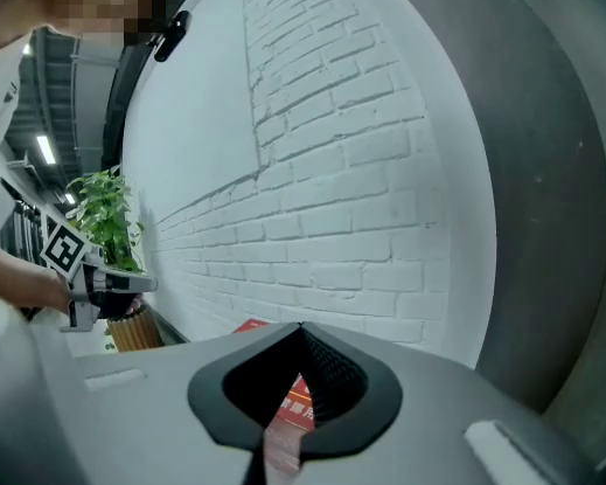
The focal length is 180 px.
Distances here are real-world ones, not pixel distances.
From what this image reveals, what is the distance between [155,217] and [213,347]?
1335 mm

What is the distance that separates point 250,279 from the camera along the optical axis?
0.534m

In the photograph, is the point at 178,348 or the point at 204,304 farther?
the point at 204,304

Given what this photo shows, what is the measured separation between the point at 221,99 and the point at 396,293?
0.749m

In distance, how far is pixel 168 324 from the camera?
1.361 metres

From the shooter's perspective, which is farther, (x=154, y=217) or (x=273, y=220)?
(x=154, y=217)

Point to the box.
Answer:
(290,409)

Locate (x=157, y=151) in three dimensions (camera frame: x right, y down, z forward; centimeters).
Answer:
(-92.1, -57.1, 84.4)

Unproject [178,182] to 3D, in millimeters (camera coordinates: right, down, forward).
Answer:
(-590, -279, 705)

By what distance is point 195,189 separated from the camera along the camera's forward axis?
61.9 cm

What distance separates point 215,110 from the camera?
0.483 meters

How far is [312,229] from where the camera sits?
0.385m

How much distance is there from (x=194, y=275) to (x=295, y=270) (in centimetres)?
61.3

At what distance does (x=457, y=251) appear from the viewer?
0.238m

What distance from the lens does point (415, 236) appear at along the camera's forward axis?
0.912 feet

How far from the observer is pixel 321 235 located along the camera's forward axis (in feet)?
1.233

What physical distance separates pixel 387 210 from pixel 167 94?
4.388 ft
